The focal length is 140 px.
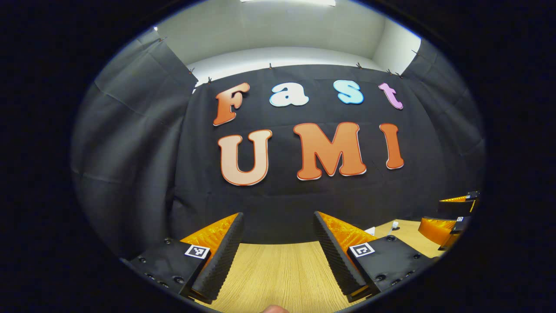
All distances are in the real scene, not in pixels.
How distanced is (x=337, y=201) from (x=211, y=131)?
0.392 metres

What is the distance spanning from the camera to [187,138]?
1.181 ft

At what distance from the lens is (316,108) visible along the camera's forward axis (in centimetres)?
34.7

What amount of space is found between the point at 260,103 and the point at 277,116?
74 mm

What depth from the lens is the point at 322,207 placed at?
28.4 cm

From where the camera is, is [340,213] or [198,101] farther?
[198,101]

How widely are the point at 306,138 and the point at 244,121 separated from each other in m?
0.171

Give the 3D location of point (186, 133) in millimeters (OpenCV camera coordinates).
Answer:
(-292, -88, 365)

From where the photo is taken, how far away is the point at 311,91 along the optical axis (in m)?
0.365

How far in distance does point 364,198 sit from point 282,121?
305 millimetres

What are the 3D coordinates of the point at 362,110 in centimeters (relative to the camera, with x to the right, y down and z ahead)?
(25.1, -16.0, 32.9)

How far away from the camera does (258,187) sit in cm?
30.7

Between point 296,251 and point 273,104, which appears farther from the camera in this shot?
point 273,104

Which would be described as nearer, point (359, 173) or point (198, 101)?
point (359, 173)

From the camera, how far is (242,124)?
35.2 centimetres

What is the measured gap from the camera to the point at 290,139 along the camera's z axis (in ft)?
1.077

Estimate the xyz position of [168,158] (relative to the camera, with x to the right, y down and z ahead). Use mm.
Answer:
(-363, 0, 351)

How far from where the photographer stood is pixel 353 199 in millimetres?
279

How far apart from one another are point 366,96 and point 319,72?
7.44 inches

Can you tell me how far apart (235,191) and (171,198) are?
23.4cm

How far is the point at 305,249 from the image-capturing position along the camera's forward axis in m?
0.264
